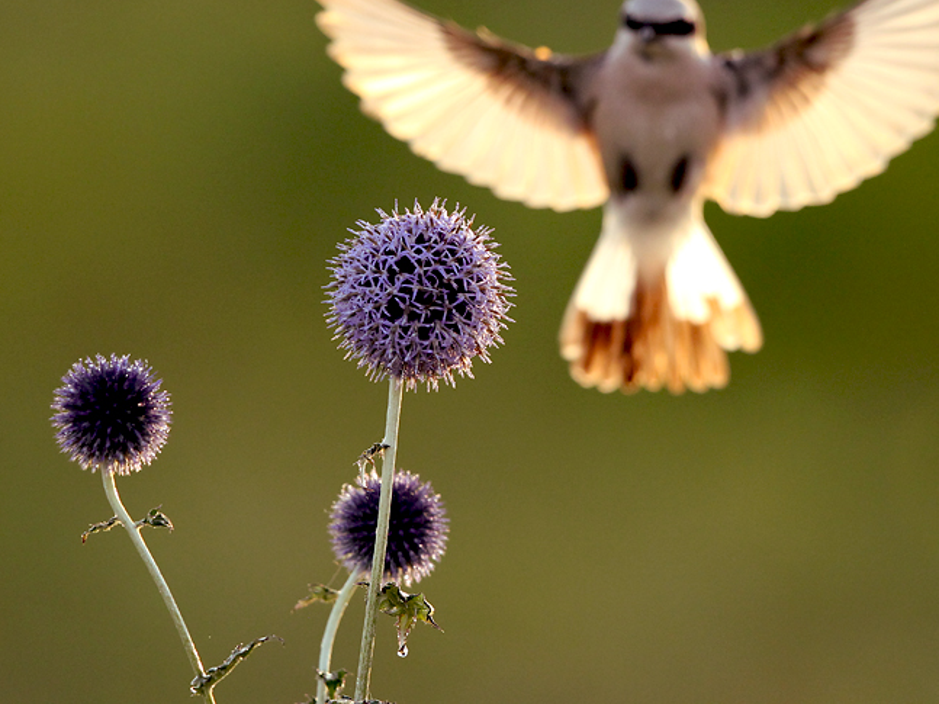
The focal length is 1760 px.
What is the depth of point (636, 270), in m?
0.430
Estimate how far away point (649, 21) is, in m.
0.385
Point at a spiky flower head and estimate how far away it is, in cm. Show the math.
Location: (418, 295)
Edge pixels: (338, 343), (494, 250)
Size in pixels = √((494 − 338)² + (343 − 250)²) = 182 px
Actual size ≈ 4.3 cm
Depth = focal length × actual size ÷ size in pixels = 1760 × 4.3 ÷ 182 = 41.6 cm
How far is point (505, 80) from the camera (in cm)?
44.1
